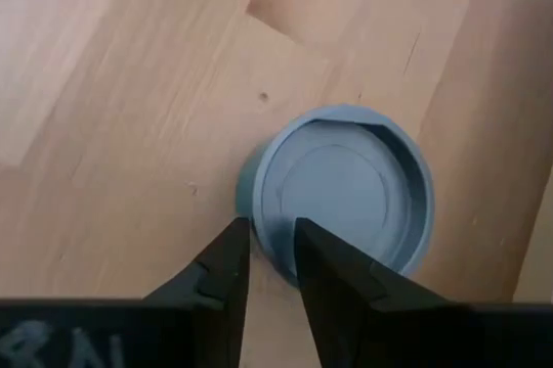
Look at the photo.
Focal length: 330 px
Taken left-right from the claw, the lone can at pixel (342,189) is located 2.6 cm to the right.
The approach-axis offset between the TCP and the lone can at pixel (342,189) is 1.3 cm.
